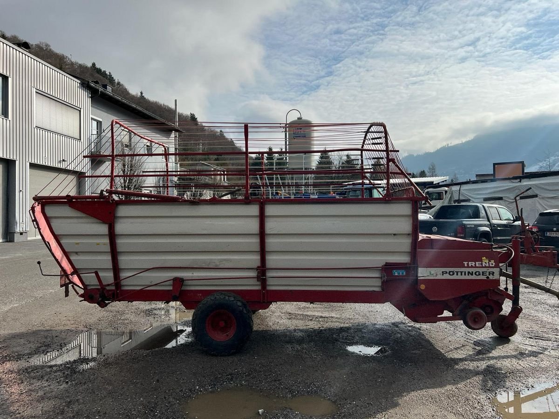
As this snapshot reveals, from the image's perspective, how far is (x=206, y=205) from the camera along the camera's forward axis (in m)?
4.38

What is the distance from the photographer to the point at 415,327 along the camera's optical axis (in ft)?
18.2

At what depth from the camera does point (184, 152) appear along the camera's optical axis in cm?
427

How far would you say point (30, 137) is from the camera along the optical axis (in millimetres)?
15664

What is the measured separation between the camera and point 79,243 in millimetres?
4480

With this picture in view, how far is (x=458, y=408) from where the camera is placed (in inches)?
132

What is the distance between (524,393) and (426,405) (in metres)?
1.05

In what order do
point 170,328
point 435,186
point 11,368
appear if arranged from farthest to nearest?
point 435,186 > point 170,328 > point 11,368

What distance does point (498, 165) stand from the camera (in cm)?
3256

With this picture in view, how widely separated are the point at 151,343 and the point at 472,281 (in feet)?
13.5

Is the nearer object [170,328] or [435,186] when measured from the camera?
[170,328]

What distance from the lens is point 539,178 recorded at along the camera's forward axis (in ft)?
59.7

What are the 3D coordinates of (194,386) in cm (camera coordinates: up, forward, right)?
(-175, 374, -84)

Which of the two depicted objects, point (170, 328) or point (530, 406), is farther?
point (170, 328)

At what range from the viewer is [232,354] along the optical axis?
14.5ft

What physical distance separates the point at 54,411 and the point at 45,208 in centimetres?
226

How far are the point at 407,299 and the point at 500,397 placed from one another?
132cm

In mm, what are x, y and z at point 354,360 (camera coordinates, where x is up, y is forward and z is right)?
(-1753, 4367, 867)

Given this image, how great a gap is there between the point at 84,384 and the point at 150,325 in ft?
6.30

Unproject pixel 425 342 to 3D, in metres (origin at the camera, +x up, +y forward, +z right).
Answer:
(-1.74, 4.94, 1.91)

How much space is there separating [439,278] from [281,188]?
227 cm

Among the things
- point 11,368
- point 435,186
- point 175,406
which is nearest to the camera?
point 175,406
